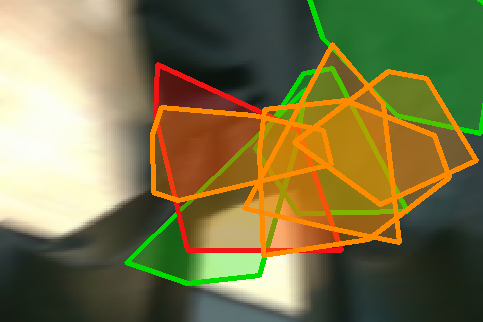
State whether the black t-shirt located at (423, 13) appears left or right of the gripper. right
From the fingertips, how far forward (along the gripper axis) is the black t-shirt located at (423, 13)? about 11.4 centimeters
